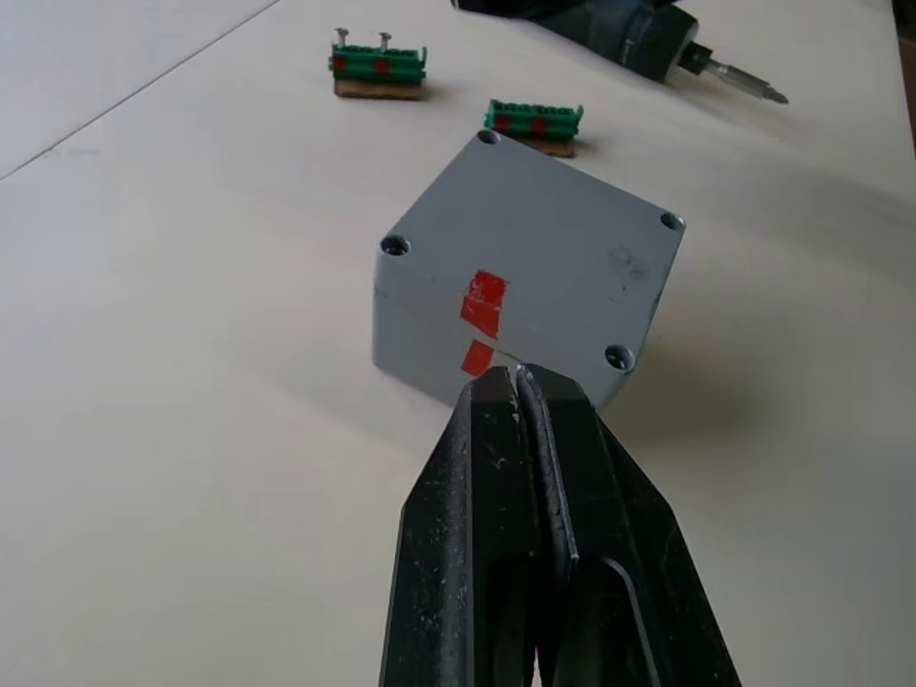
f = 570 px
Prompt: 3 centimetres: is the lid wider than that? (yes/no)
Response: yes

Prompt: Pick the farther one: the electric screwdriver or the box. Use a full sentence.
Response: Depth comparison of the electric screwdriver and the box: the farther is the electric screwdriver.

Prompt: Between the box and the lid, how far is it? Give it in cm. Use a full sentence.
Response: Measured in 3D, the distance from the lid to the box is 4.0 centimetres.

